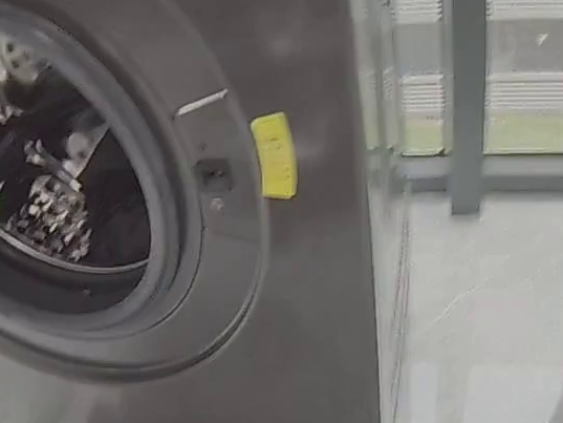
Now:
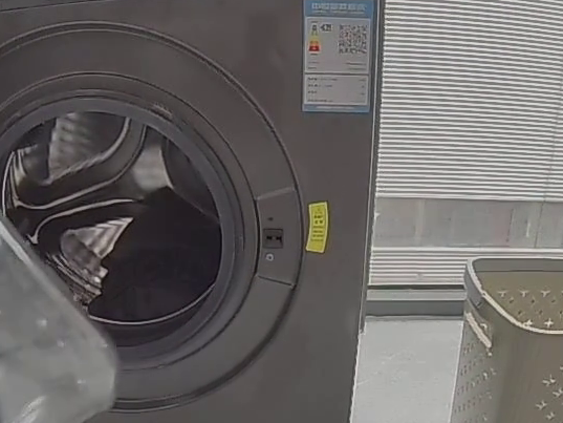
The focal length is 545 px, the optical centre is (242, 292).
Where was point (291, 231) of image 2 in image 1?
[239, 164]
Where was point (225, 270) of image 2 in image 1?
[162, 224]
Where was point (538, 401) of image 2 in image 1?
out of view
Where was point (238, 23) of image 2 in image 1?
out of view
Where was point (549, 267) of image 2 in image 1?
out of view
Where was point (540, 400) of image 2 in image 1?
out of view
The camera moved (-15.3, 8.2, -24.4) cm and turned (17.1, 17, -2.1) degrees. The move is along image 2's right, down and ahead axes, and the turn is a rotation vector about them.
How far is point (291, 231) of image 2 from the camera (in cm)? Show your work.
In image 1: (239, 164)
Lens distortion: small
Corrected for the turn = (239, 164) rotated by (-17.1, -17, 2.1) degrees = (75, 325)
Parallax in x = 75 - 291 = -216 px
Pixels from centre = 75 - 242 = -167 px
Depth = (focal length × move right - pixels from centre × move ahead) / parallax = (545 × (-15.3) - (-167) × (-24.4)) / (-216) = (-8338.5 - 4074.8) / (-216) = -12413.3 / (-216) = 57.5 cm
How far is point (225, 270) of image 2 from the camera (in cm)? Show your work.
In image 1: (162, 224)
Lens distortion: small
Corrected for the turn = (162, 224) rotated by (-17.1, -17, 2.1) degrees = (-19, 384)
Parallax in x = -19 - 225 = -244 px
Pixels from centre = -19 - 242 = -261 px
Depth = (focal length × move right - pixels from centre × move ahead) / parallax = (545 × (-15.3) - (-261) × (-24.4)) / (-244) = (-8338.5 - 6368.4) / (-244) = -14706.9 / (-244) = 60.3 cm
